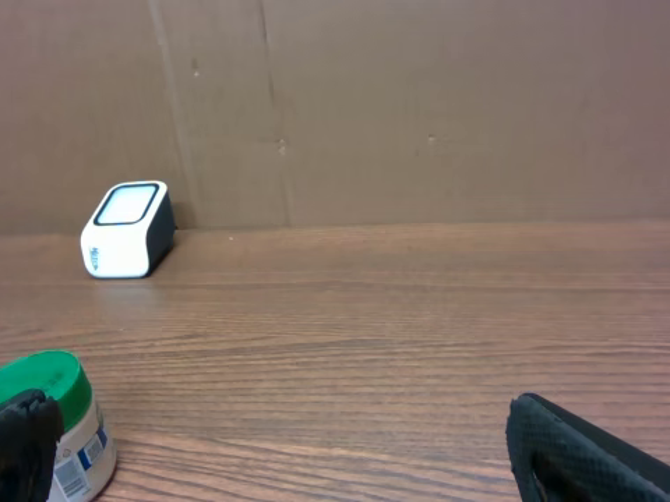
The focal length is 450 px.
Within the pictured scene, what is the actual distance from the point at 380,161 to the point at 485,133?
129mm

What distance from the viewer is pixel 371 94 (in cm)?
56.2

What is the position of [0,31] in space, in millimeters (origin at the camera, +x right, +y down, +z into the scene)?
(-466, -307, 583)

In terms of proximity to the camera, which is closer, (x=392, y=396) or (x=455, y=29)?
(x=392, y=396)

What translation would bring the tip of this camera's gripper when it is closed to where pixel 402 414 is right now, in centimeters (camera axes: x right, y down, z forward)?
(5.7, 8.3, 23.5)

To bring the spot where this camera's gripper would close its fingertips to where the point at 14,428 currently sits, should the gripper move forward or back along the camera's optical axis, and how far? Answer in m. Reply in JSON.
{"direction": "back", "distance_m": 0.019}

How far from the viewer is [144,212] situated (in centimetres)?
55.1

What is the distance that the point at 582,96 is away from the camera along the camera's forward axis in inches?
21.16

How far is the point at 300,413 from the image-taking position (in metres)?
0.34

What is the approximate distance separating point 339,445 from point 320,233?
0.35 m

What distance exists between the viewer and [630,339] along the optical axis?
1.277 ft

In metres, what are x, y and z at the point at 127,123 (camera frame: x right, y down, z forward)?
(-0.296, -0.183, 0.619)

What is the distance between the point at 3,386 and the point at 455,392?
0.995 ft

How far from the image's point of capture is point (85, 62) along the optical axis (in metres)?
0.59

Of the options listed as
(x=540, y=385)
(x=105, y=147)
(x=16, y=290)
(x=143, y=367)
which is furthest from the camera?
(x=105, y=147)

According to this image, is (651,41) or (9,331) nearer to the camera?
(9,331)

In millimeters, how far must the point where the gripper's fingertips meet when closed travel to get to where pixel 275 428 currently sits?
249

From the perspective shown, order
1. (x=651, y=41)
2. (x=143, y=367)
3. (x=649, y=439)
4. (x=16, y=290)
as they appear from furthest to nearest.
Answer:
1. (x=16, y=290)
2. (x=651, y=41)
3. (x=143, y=367)
4. (x=649, y=439)

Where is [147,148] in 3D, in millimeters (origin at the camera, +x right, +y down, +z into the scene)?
(-272, -149, 632)

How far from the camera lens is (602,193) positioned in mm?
584

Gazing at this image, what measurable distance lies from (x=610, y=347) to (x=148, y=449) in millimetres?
364

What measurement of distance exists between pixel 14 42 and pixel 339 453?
0.68 m

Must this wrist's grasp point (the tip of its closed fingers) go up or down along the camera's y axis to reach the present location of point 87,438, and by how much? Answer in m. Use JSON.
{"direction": "down", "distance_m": 0.079}

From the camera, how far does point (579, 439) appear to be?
77mm

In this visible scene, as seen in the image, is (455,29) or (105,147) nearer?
(455,29)

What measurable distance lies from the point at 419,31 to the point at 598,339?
370mm

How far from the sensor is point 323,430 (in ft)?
1.05
